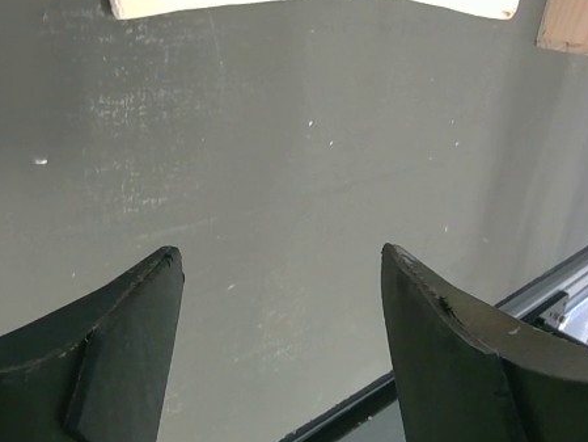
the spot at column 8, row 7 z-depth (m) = 0.150
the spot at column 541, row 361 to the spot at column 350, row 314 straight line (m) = 0.288
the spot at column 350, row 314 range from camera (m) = 0.356
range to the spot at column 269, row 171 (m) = 0.251
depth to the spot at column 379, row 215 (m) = 0.331
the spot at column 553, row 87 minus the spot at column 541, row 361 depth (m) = 0.359
